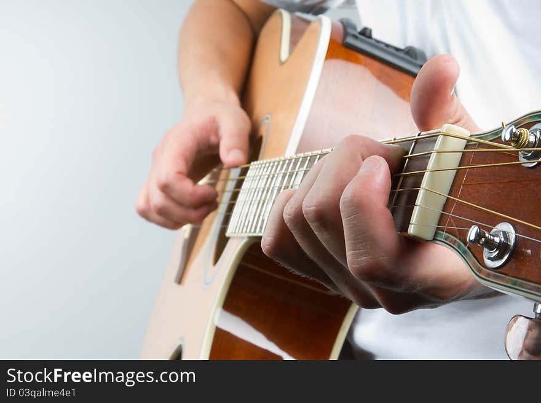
Input: Give me the range from the camera to the tuning peg @ (494,243). A rough figure will do.
Output: I'd say 42 centimeters.
Input: Which one is more in the foreground, the guitar neck @ (297,169) or the guitar body @ (237,268)?
Output: the guitar neck
